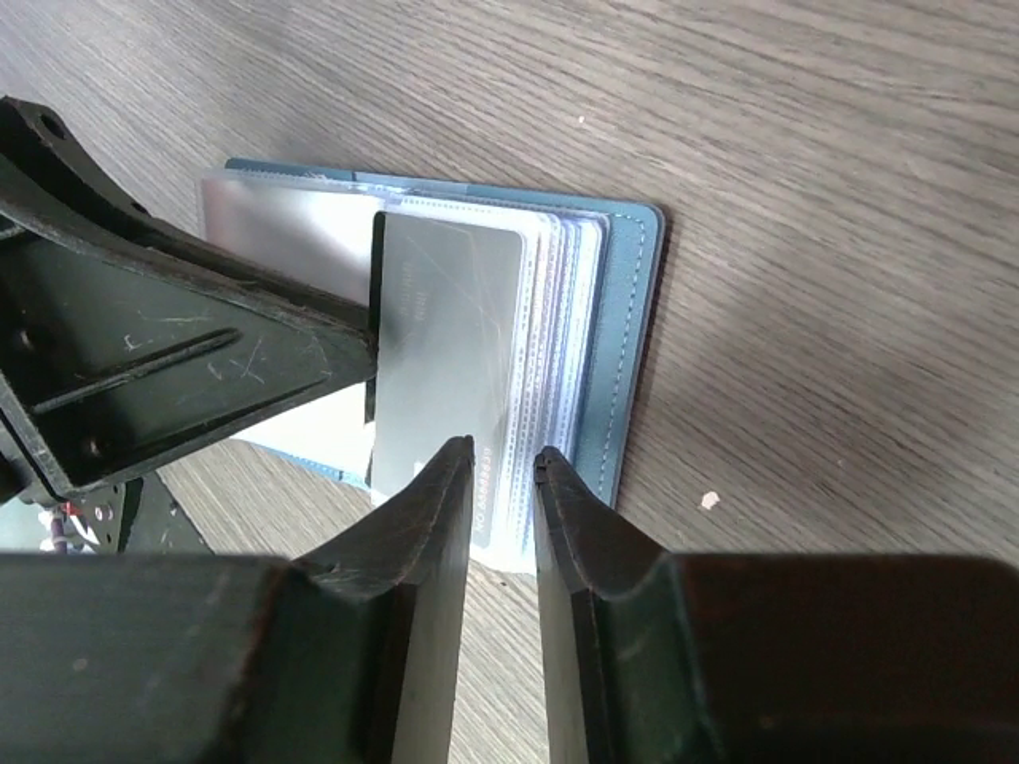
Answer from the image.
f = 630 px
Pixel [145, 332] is 6.9 cm above the table.
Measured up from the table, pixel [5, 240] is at 9.2 cm.
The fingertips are 2.4 cm off the table.
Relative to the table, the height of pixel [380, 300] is 1.6 cm.
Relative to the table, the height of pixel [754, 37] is 0.0 cm.
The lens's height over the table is 13.6 cm.
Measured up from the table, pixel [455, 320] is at 1.5 cm.
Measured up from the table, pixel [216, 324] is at 5.6 cm.
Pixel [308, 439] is 1.6 cm above the table.
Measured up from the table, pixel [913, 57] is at 0.0 cm.
